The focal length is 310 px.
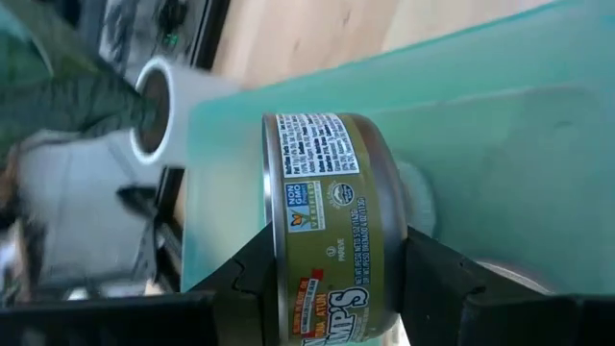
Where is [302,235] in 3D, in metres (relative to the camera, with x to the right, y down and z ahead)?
(-0.002, 0.015, 0.080)

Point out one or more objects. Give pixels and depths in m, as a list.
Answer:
- teal tray (500, 144): 0.165 m

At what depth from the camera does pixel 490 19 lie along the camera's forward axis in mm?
169

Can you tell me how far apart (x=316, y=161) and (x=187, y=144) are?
0.202 meters

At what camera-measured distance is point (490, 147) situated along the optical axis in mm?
168

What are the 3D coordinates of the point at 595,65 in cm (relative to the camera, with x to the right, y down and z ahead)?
(13.1, -5.0, 14.1)

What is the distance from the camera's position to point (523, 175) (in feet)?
0.518

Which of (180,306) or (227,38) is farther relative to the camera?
(227,38)

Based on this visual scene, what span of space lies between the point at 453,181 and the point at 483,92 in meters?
0.052

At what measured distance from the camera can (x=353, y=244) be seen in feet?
0.266

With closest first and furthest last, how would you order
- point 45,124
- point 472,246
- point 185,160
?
point 472,246, point 45,124, point 185,160

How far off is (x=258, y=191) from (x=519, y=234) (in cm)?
17.8

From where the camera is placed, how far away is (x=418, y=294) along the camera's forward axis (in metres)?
0.077

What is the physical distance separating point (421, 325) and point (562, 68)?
149mm

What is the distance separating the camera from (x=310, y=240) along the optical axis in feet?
0.261

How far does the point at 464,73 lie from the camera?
0.178 m

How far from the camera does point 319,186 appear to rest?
0.277 feet

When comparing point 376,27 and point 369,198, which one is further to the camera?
point 376,27
